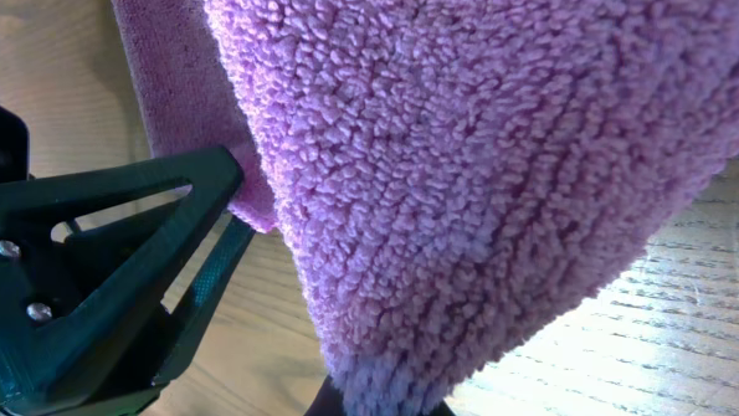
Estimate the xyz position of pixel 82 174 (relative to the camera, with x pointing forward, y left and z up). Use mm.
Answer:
(119, 85, 10)

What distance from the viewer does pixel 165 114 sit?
0.512 ft

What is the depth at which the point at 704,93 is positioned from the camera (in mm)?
76

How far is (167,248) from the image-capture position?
0.114m

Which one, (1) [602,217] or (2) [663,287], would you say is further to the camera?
(2) [663,287]

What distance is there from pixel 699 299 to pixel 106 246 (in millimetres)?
184

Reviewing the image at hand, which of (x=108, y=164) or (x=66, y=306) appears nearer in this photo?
(x=66, y=306)

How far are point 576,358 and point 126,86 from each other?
0.225 metres

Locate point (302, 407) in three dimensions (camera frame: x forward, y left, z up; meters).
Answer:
(0.226, 0.038, -0.113)

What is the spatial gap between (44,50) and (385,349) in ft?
0.892

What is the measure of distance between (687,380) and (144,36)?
0.671 feet

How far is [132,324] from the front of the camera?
10.9 cm

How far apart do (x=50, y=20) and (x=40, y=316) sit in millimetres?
192

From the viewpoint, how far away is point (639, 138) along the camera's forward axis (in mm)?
78

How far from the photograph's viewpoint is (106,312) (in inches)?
4.04

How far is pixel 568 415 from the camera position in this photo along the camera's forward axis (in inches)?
5.12

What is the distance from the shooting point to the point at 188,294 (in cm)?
14.6

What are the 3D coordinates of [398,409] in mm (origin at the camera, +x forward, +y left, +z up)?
(61, -4, -31)

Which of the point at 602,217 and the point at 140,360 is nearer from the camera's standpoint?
the point at 602,217

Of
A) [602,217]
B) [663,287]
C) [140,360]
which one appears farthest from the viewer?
[140,360]

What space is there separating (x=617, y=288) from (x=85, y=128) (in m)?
0.281

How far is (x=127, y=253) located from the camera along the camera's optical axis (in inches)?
5.82

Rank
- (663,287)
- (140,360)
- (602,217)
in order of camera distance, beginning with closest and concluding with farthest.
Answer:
(602,217), (663,287), (140,360)
